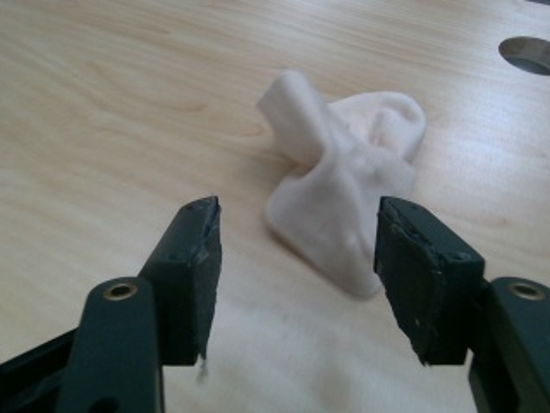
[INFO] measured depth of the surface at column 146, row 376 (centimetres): 5.1
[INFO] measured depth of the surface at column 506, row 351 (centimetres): 6.0
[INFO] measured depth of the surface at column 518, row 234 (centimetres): 17.6
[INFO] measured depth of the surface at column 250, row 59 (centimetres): 26.0
